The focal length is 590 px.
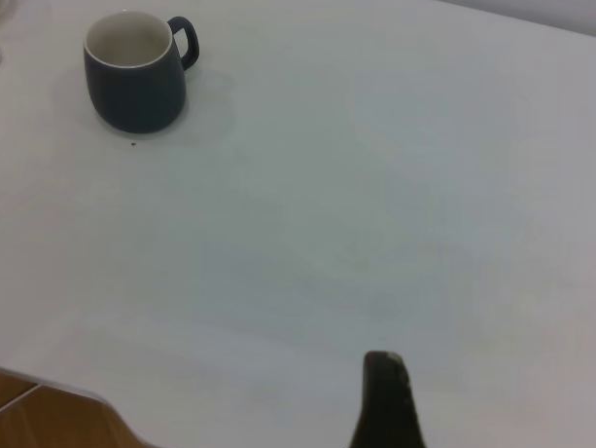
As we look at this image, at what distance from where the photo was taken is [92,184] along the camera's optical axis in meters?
0.562

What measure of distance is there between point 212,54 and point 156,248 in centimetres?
25.3

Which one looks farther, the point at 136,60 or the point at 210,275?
the point at 136,60

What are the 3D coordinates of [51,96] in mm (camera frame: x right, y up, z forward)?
(-256, 132, 616)

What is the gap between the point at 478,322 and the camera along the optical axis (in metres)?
0.512

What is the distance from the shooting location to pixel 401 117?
0.632 m

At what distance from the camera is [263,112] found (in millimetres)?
623

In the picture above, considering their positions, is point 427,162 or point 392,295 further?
point 427,162

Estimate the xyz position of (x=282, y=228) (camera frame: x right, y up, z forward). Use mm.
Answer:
(-14, -4, 549)

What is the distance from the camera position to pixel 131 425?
17.64 inches

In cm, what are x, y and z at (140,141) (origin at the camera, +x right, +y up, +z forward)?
(-15.8, 8.2, 59.3)

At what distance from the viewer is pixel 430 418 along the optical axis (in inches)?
18.33

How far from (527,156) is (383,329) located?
0.252 meters

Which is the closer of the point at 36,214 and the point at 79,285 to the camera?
the point at 79,285

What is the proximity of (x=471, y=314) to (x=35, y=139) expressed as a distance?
444 millimetres

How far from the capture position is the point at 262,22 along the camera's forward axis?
697 millimetres

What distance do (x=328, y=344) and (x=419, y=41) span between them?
0.390 metres

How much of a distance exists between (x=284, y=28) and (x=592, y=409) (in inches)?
19.69

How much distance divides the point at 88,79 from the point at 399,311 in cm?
36.0

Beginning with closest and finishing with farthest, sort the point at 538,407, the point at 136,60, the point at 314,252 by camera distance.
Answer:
the point at 538,407
the point at 314,252
the point at 136,60

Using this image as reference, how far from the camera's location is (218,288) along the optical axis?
1.682 feet

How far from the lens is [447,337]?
503 mm

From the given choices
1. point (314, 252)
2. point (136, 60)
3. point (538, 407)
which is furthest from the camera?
point (136, 60)
